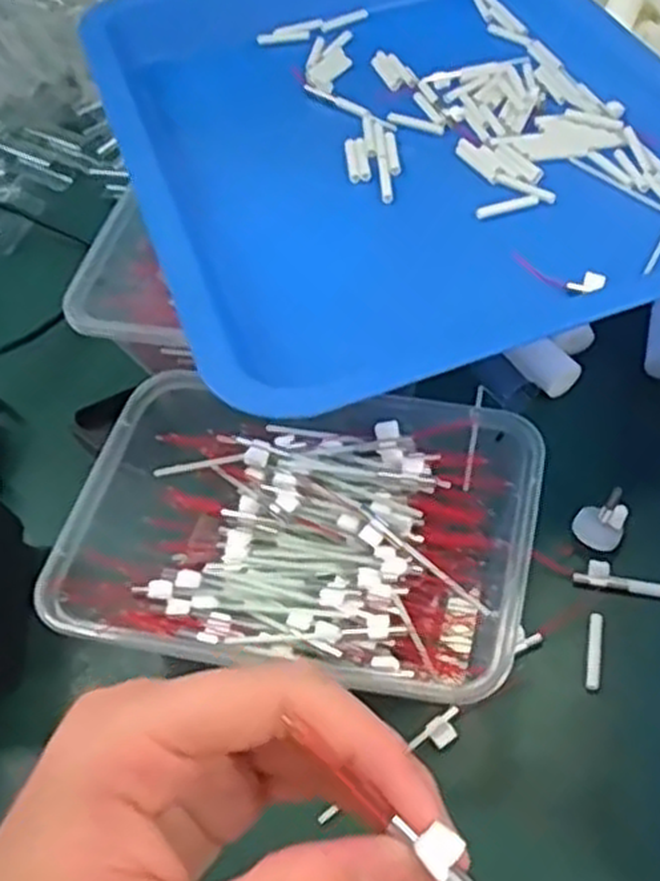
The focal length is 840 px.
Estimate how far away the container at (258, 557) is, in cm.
33.5
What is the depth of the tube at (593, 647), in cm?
33.8
